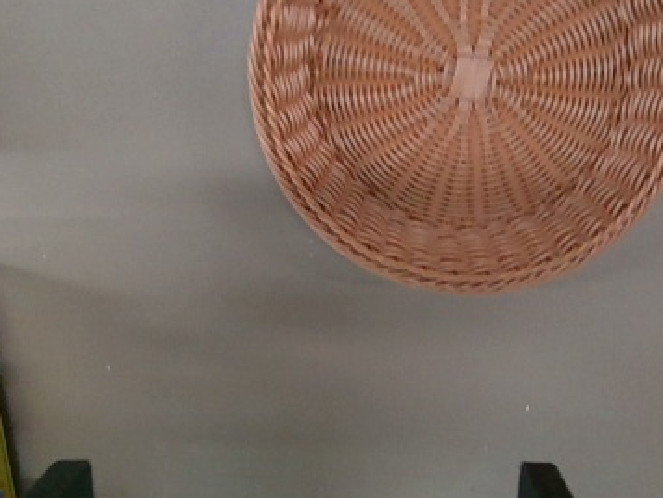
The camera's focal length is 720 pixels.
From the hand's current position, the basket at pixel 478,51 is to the right.
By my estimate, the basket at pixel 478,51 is 19.7in from the camera.
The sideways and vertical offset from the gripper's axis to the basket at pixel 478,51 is 3.6in to the right and 5.0in up.
